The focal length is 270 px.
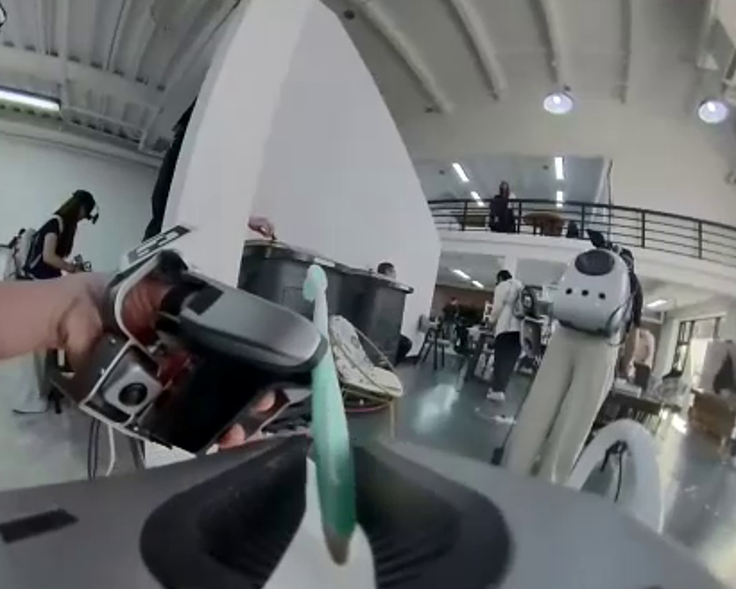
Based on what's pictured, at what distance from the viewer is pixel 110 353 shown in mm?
107

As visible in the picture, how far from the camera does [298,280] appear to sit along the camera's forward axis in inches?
48.63

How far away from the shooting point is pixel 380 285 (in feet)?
5.742

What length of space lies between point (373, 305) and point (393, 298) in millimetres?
213

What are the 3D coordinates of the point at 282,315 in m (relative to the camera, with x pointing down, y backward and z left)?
(0.011, -0.130, 0.043)

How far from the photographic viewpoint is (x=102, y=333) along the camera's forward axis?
116 millimetres

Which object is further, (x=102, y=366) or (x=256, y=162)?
(x=256, y=162)

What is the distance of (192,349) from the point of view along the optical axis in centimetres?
12.3

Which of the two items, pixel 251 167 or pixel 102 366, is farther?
pixel 251 167

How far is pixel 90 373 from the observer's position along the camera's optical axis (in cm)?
9.9

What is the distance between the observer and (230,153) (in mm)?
732

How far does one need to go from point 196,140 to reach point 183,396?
0.830m

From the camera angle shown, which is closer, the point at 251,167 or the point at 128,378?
the point at 128,378

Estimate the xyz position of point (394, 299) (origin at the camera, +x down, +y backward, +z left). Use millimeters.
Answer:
(37, -1892, -189)

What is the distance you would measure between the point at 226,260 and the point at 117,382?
0.781 metres

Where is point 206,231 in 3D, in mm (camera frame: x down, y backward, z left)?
(-198, -727, 488)

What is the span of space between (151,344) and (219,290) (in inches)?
2.20

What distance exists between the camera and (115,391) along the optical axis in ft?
0.338

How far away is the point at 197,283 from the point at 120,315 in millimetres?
50

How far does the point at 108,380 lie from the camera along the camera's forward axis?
101 mm

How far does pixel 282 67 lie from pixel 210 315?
3.655 feet
